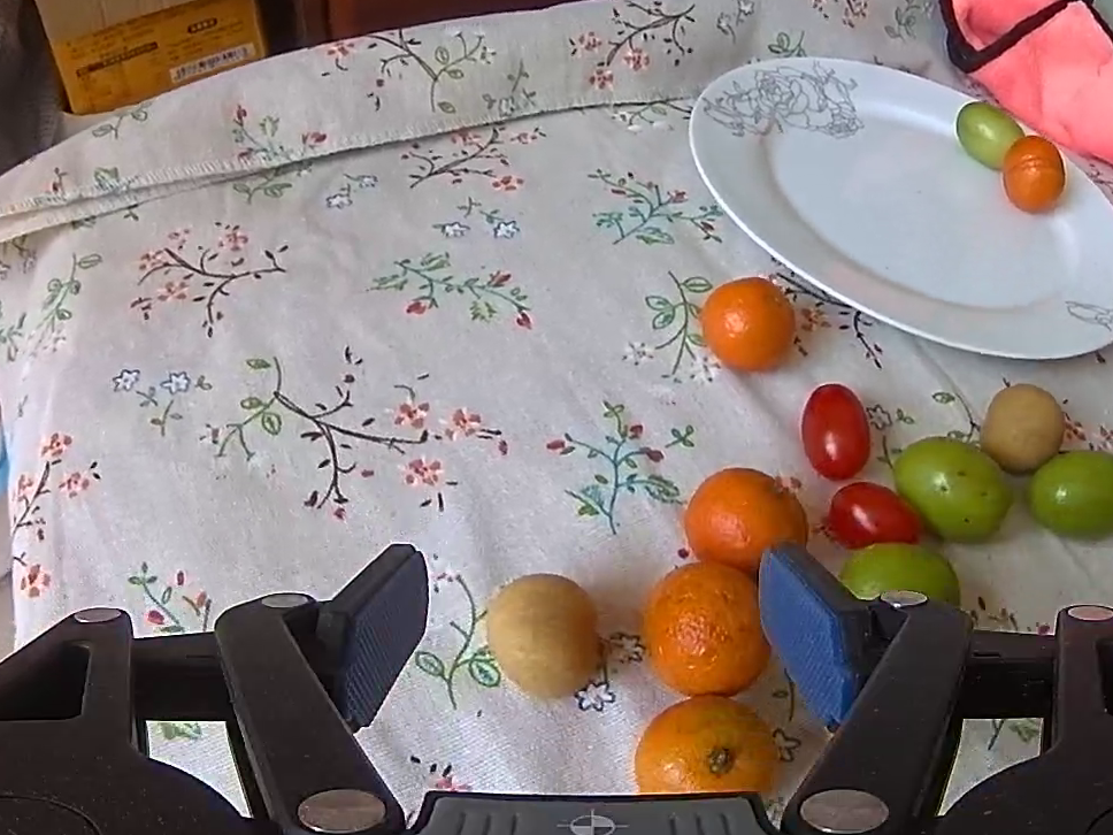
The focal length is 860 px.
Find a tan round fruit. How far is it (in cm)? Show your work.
Position in the image: (539, 621)
Edge pixels: (489, 644), (597, 627)
Span in the image = √((597 − 489)² + (644 − 627)²) = 109 px
True span ≈ 2.5 cm
Depth = focal length × true span / span in the image = 860 × 2.5 / 109 = 19.7 cm
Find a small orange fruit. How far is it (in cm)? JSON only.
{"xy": [706, 646], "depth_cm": 18.2}
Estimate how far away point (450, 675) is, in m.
0.199
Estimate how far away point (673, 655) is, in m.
0.185
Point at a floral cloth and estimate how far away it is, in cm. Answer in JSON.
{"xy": [316, 309], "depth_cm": 27.1}
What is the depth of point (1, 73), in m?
0.390
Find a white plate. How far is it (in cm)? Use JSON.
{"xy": [839, 163], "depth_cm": 35.0}
